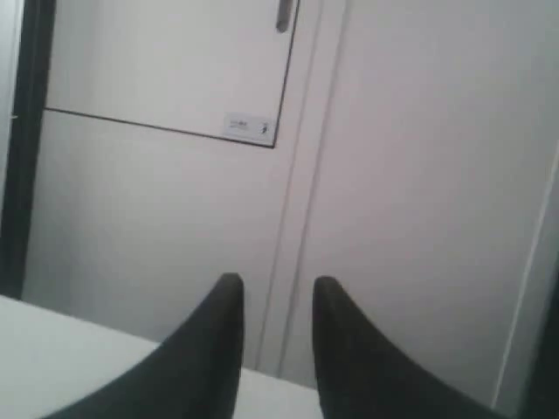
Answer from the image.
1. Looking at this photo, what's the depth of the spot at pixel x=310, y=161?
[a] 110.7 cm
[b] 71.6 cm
a
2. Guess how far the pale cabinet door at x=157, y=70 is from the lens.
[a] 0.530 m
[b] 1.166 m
b
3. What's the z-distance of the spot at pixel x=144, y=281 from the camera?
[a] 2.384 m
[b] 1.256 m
b
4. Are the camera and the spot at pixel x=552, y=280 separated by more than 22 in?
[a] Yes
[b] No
a
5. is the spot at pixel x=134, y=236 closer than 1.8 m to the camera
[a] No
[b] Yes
b
